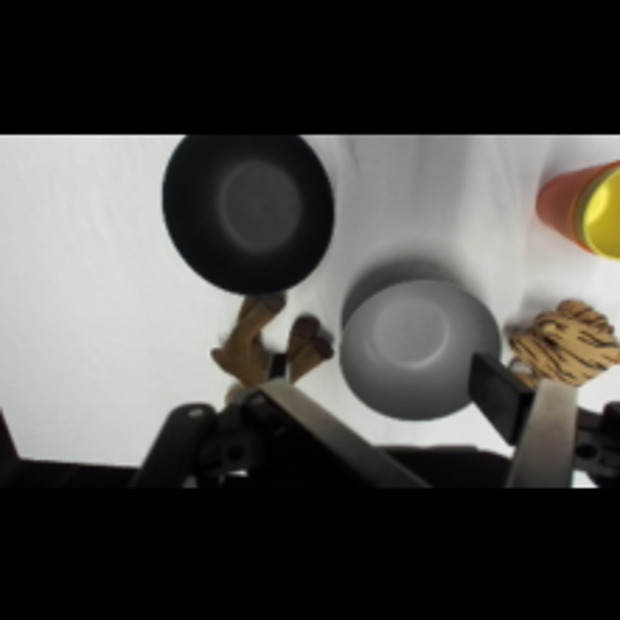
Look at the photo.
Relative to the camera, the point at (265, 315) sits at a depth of forty centimetres.
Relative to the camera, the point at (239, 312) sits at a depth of forty-four centimetres.
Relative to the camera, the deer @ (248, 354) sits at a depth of forty-one centimetres.
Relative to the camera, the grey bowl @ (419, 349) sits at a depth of forty-three centimetres.
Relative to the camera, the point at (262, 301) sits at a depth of forty-one centimetres.
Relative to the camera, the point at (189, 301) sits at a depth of forty-five centimetres.
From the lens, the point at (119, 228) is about forty-two centimetres away.
